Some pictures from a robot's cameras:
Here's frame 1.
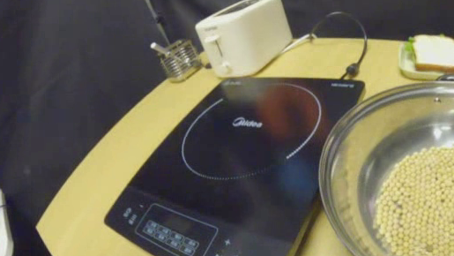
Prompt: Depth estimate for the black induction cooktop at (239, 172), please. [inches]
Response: 11.5

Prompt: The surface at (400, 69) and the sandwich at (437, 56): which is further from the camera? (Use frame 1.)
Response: surface at (400, 69)

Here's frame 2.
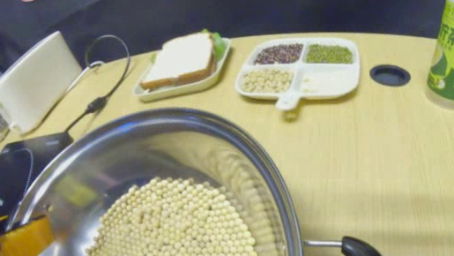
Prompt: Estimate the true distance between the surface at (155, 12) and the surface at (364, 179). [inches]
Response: 25.1

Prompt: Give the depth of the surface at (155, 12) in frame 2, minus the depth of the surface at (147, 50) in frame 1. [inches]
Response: -10.5

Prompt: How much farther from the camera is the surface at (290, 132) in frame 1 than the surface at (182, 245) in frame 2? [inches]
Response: 4.2

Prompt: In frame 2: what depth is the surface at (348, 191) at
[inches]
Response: 8.8

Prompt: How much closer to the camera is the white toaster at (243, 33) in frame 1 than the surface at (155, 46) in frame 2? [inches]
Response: 6.5

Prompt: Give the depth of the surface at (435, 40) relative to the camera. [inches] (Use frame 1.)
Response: 16.9

